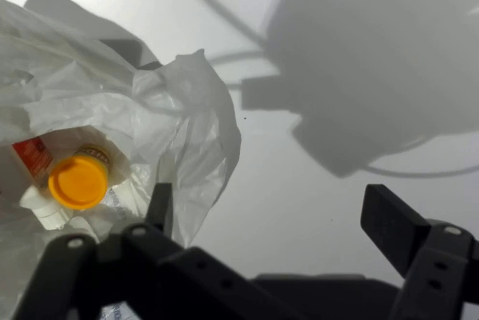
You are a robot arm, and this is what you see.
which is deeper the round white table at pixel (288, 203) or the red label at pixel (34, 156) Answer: round white table
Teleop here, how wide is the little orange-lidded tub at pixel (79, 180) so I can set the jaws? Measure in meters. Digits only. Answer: 0.059
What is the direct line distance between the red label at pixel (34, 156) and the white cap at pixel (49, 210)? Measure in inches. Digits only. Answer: 2.1
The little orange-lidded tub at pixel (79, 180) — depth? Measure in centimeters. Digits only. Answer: 31.7
